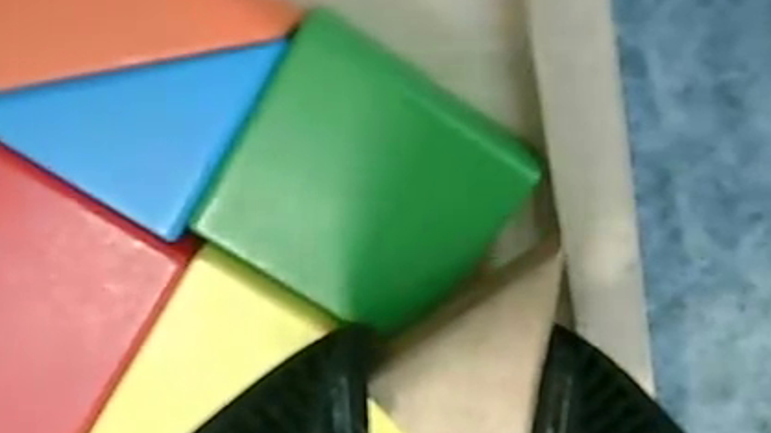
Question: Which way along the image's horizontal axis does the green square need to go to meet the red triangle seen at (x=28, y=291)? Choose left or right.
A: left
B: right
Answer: A

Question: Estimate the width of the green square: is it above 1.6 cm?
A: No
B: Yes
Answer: B

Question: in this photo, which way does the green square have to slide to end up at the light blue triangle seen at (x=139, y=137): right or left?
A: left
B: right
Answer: A

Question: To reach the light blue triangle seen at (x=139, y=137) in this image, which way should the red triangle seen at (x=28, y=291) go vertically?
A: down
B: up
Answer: B

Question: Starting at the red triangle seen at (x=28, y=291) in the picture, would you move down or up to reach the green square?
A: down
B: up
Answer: B

